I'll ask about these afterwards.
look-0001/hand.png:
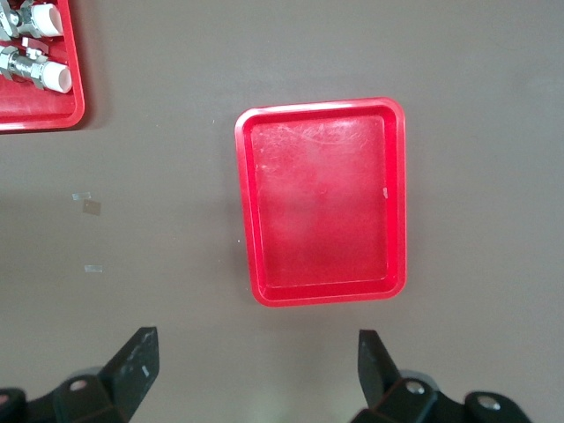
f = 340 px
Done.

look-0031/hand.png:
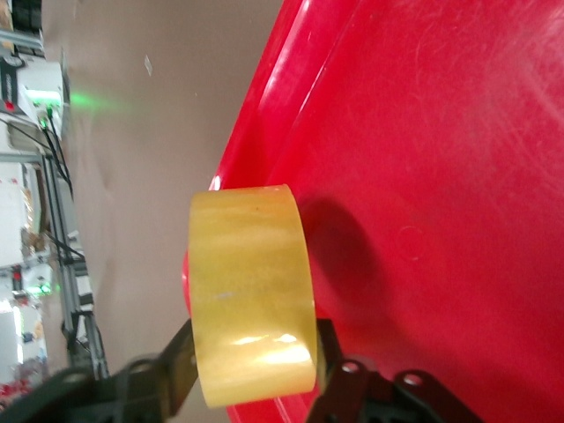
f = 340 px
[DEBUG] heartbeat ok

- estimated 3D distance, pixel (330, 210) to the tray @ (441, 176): 3 inches.
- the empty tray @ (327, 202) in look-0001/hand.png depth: 23 inches.
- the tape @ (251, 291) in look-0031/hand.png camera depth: 5 inches.
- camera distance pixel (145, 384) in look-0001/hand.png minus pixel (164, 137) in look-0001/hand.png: -17 inches.
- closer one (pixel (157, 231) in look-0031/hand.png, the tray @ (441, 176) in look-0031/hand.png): The tray @ (441, 176) in look-0031/hand.png.
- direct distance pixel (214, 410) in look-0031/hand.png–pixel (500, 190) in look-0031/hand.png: 13 inches.
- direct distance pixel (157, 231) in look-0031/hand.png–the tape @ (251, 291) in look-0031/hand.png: 14 inches.
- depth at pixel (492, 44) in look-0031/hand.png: 5 inches.
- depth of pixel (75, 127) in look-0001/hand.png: 22 inches.
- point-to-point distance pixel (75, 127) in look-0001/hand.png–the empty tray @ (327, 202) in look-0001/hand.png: 17 inches.
